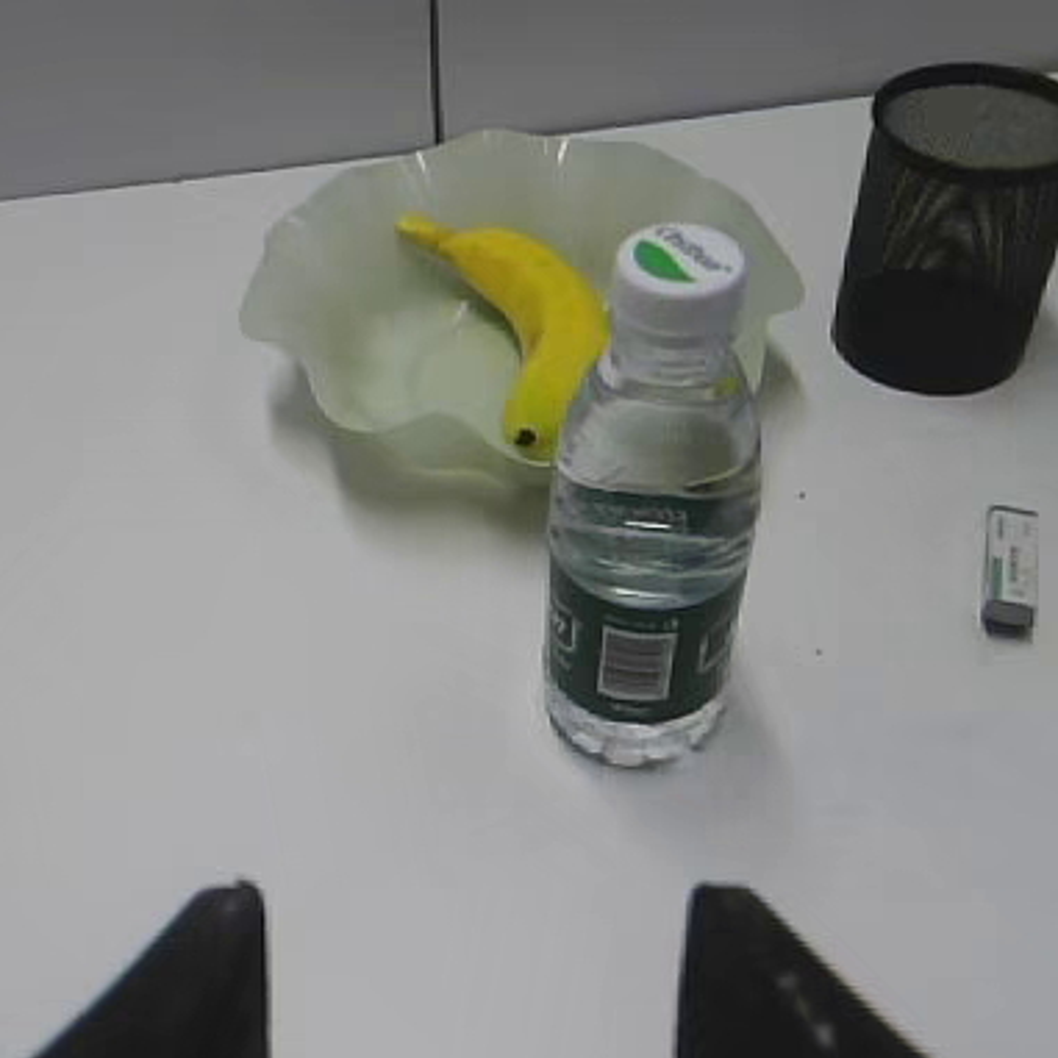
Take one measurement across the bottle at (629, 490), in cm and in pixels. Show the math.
Real size: about 5.5 cm
Endpoints: (554, 478), (756, 512)
Size in pixels = sqrt((756 - 554)^2 + (512 - 478)^2) = 205 px
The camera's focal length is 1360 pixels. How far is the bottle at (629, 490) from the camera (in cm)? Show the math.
Depth = focal length * real size / size in pixels = 1360 * 5.5 / 205 = 36.5 cm
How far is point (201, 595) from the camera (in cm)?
49.4
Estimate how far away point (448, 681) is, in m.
0.462
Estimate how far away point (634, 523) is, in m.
0.358
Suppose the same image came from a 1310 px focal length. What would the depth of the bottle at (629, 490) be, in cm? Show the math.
Depth = focal length * real size / size in pixels = 1310 * 5.5 / 205 = 35.1 cm
